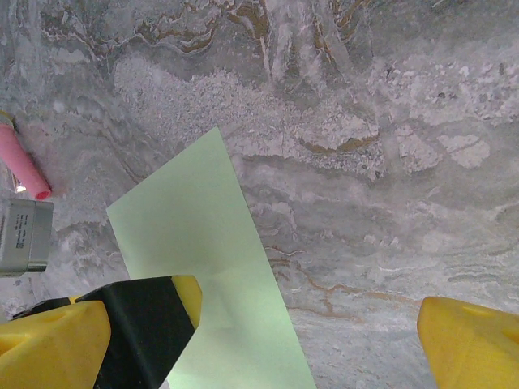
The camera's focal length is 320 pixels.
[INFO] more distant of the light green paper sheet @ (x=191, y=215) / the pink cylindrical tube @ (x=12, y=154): the pink cylindrical tube
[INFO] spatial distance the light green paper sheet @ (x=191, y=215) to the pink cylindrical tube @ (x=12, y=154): 36.0 centimeters
